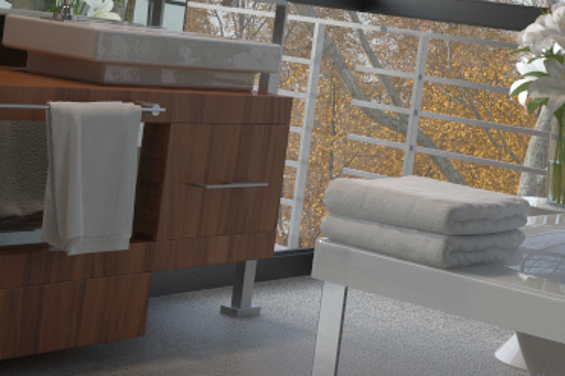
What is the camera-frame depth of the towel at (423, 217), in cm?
277.2
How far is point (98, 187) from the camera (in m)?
3.200
